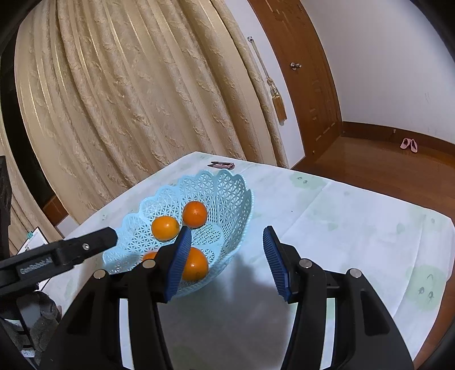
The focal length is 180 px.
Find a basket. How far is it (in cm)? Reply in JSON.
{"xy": [223, 191], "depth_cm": 25.0}
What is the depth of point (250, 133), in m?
0.899
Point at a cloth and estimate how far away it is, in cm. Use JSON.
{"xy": [236, 323], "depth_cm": 11.8}
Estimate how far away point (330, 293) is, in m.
0.061
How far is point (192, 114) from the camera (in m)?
0.751
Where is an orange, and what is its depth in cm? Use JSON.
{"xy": [195, 211], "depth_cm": 23.7}
